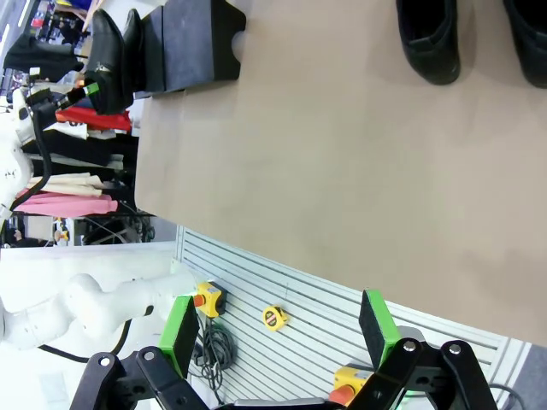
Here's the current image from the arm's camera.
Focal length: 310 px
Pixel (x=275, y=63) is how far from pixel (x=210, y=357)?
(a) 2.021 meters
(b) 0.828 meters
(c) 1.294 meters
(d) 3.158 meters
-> (b) 0.828 meters
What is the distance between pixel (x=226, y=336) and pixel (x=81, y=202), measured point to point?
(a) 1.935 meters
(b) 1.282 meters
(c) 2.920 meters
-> (b) 1.282 meters
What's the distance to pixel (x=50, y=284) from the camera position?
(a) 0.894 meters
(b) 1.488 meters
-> (b) 1.488 meters
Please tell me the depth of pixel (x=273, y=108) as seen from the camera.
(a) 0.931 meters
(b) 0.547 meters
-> (b) 0.547 meters
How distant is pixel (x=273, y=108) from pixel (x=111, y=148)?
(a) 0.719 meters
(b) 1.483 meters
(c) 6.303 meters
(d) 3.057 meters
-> (b) 1.483 meters
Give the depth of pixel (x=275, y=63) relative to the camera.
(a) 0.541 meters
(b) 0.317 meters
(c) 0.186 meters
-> (a) 0.541 meters
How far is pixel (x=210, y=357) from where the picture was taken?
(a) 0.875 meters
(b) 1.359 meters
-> (a) 0.875 meters
